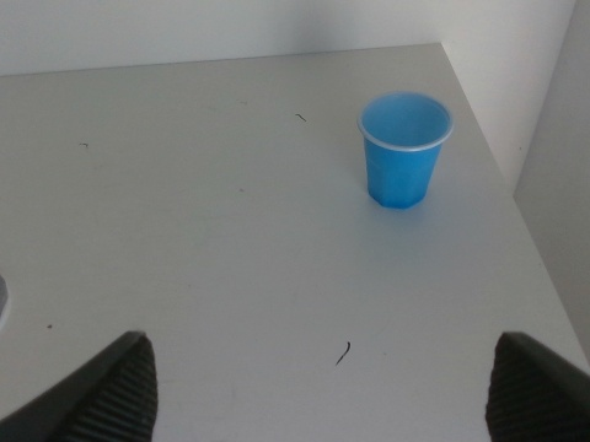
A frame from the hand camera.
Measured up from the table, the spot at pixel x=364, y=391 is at 0.000 m.
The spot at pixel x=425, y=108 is 0.074 m above the table.
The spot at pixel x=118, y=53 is 0.016 m above the table.
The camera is 0.348 m above the table.
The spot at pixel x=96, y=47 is 0.025 m above the table.
